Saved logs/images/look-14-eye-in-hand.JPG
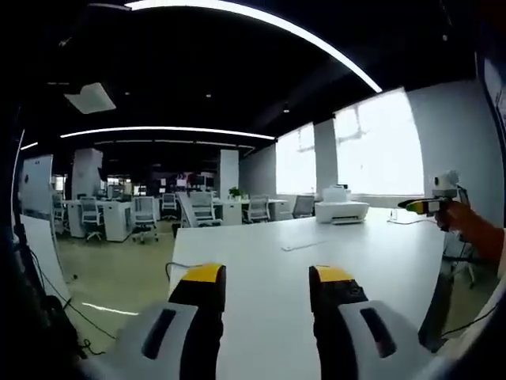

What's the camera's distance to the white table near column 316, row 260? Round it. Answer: around 2 feet
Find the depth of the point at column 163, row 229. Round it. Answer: around 12 feet
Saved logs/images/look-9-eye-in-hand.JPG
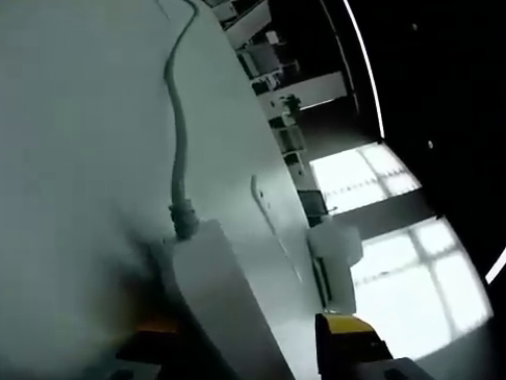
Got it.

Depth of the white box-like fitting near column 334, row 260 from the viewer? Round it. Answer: around 3 feet
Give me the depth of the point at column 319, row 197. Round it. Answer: around 9 feet
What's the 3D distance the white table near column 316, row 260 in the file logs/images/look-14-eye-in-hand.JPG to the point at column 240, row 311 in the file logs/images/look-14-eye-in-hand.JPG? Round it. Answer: around 1 foot
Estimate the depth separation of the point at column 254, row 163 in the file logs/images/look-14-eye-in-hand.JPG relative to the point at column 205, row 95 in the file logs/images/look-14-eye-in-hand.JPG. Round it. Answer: around 12 feet
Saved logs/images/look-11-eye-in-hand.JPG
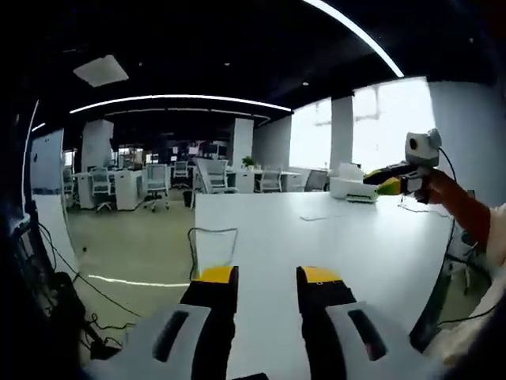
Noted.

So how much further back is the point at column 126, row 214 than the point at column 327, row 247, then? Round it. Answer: around 6 feet
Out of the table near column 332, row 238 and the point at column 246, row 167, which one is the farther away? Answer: the point at column 246, row 167
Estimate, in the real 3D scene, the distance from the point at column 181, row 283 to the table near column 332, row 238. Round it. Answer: around 4 feet
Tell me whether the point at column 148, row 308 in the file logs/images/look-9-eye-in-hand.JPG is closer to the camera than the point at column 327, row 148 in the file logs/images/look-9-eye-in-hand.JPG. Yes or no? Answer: yes
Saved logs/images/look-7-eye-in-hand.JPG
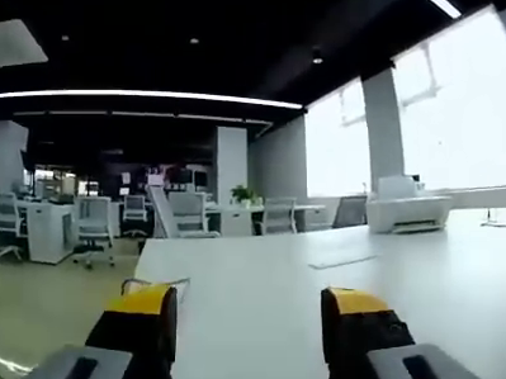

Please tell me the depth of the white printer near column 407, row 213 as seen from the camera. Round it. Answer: around 4 feet
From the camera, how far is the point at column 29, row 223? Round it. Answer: around 8 feet
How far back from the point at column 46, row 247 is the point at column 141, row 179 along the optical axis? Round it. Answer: around 9 feet
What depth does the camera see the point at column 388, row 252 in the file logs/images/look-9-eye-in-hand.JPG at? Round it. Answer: around 8 feet
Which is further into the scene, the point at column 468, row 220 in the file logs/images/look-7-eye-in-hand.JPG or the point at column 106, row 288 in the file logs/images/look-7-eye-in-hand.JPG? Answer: the point at column 106, row 288 in the file logs/images/look-7-eye-in-hand.JPG
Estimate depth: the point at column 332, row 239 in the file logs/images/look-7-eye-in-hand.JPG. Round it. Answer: around 4 feet
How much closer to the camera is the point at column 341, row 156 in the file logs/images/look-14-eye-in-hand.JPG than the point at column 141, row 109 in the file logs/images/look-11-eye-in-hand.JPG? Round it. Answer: 2 feet
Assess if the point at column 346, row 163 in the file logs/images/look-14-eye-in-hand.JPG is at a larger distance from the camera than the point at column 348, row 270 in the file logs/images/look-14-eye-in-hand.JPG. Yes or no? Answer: yes
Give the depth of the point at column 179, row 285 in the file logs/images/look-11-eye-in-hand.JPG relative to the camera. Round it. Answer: around 4 feet
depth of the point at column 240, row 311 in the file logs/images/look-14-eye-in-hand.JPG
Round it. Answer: around 1 foot
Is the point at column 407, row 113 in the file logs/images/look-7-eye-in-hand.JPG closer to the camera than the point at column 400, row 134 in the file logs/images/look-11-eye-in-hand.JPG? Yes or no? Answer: no
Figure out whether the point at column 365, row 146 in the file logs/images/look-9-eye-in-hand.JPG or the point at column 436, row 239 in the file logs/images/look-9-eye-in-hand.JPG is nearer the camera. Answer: the point at column 436, row 239 in the file logs/images/look-9-eye-in-hand.JPG
